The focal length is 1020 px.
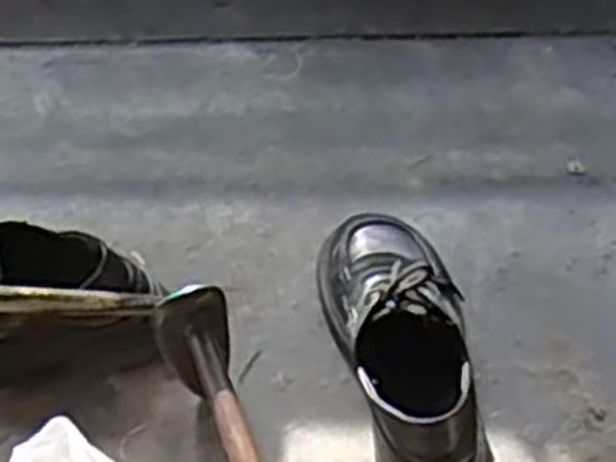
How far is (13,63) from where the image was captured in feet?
3.269

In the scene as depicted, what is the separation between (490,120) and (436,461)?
349 millimetres

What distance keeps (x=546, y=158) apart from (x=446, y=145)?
0.088 meters

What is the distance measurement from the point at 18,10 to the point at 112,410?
1.472ft

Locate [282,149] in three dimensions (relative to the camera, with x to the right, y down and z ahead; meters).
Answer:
(-0.023, -0.073, 0.924)

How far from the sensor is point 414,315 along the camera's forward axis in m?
0.709

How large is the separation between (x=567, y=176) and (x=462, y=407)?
0.899ft

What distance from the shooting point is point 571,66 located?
0.934 m

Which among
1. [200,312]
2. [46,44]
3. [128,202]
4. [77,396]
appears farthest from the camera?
[46,44]

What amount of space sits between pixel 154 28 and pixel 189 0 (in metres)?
0.047

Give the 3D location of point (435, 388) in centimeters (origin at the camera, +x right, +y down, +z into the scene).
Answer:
(8.7, 10.8, 70.0)

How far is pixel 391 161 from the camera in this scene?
0.905 metres

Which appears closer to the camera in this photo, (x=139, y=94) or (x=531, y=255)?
(x=531, y=255)

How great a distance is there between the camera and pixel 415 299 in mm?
711

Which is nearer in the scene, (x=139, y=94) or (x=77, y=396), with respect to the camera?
(x=77, y=396)

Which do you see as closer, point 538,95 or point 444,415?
point 444,415

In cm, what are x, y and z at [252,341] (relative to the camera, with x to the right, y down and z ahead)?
(-4.5, 8.9, 82.5)

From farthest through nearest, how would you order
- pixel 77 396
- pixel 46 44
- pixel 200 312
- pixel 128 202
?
pixel 46 44 > pixel 128 202 > pixel 77 396 > pixel 200 312

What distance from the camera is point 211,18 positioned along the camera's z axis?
1.009 m

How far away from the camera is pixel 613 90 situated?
92.0 centimetres

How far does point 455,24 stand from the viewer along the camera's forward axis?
97.4 cm

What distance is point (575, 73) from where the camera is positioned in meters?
0.931

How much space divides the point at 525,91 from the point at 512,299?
0.693 ft
